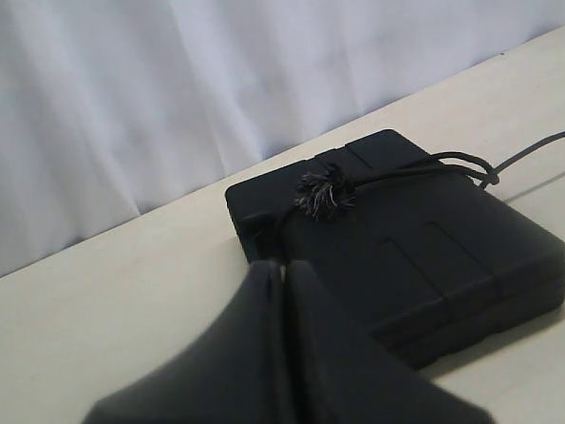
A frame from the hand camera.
Prompt: Distance of the spot at pixel [155, 341] from camera < 990 mm?
Response: yes

Prompt: Estimate how far from the lens the tuft is. I need it in mm. Roughly is fine.
Response: 429 mm

Prompt: Find the case. Give the pixel, then the depth in mm.
Response: [441, 260], 356 mm

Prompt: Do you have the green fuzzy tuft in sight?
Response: no

Prompt: What's the depth to the spot at pixel [323, 181]? I need it in mm. Roughly is fine.
Response: 433 mm

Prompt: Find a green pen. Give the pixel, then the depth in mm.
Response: not found

